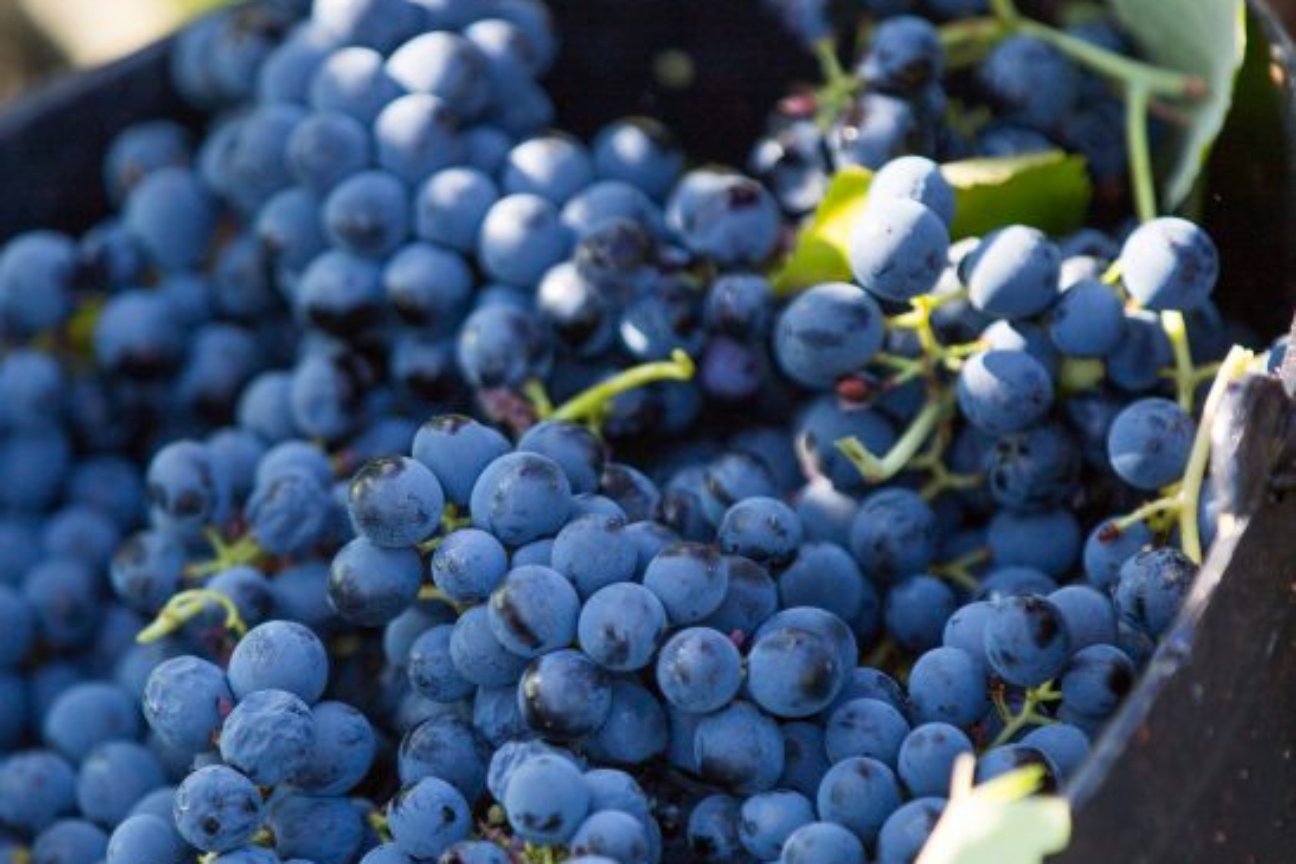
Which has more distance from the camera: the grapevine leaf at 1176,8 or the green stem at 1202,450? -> My answer is the grapevine leaf.
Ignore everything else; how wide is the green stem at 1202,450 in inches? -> Something like 0.1 inches.
